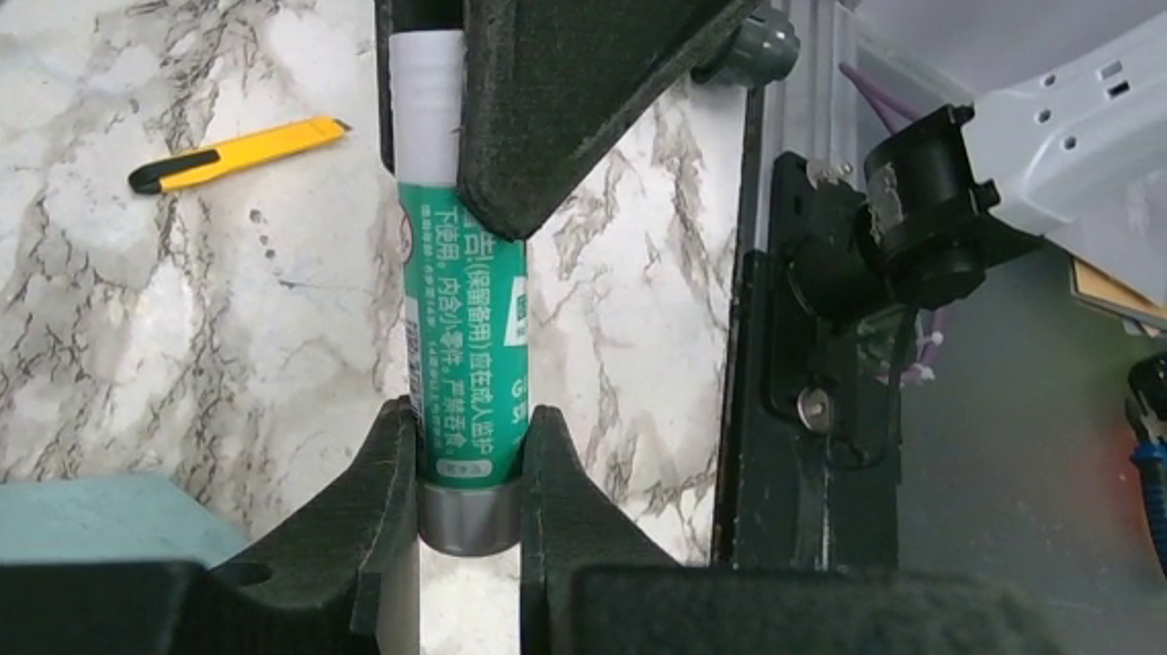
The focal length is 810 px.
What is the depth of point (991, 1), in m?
0.65
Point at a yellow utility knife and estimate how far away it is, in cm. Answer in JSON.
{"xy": [205, 164], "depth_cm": 36.0}
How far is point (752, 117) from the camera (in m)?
0.57
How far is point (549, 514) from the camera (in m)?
0.09
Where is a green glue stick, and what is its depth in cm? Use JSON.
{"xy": [463, 277], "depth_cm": 11.8}
